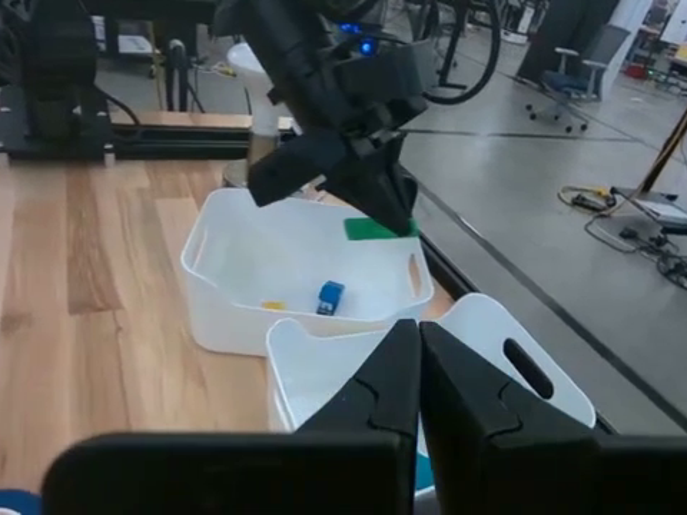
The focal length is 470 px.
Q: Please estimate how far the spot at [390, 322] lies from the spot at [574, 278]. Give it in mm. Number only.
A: 2432
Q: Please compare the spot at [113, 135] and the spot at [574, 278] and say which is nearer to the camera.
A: spot at [113, 135]
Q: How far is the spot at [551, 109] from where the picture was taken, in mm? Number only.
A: 5388
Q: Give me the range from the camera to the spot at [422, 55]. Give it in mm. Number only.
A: 315
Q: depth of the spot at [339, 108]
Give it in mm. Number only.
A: 331
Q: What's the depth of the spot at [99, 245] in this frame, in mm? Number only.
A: 476
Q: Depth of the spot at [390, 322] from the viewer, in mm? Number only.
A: 366
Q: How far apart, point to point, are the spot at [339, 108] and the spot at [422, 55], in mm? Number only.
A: 67
